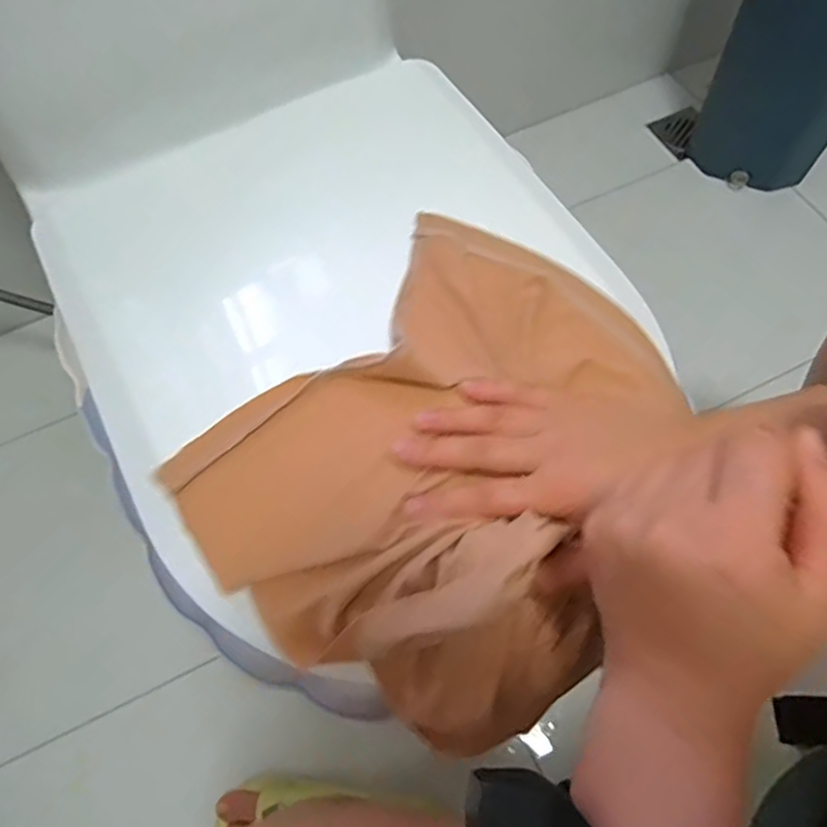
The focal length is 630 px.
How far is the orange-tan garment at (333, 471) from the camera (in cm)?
34.9
